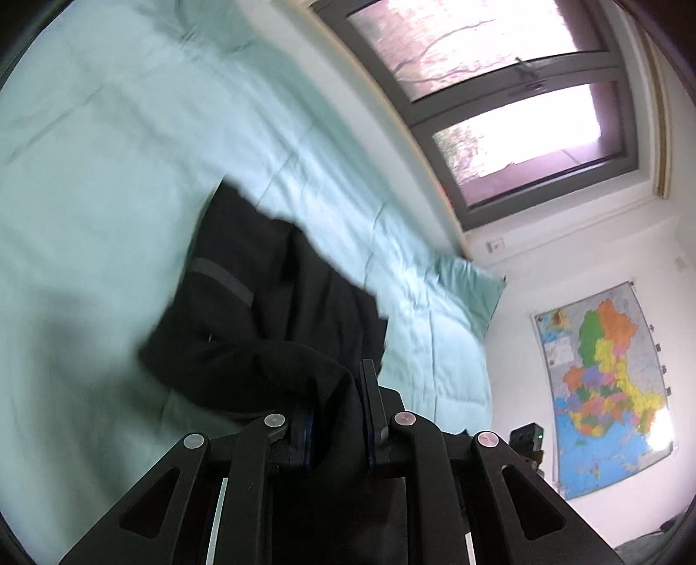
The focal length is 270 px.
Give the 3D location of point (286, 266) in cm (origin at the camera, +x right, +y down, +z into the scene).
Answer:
(-8.8, -4.4, 40.1)

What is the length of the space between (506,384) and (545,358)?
0.232 m

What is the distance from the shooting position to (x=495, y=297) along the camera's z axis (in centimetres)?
110.4

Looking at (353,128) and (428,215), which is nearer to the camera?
(353,128)

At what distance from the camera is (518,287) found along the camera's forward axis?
1.146 m

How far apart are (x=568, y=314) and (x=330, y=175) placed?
1232mm

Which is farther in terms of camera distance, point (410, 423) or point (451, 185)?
point (451, 185)

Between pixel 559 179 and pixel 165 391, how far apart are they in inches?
62.18

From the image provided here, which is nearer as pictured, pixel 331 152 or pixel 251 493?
pixel 251 493

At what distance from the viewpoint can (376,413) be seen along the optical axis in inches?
3.37

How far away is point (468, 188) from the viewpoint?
1109mm

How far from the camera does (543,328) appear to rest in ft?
3.378

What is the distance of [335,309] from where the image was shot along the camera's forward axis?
423mm

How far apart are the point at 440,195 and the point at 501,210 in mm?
419

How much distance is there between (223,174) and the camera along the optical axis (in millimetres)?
398

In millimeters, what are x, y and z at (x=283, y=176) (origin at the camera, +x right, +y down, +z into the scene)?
(-134, -264, 546)

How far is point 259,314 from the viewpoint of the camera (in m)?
0.338
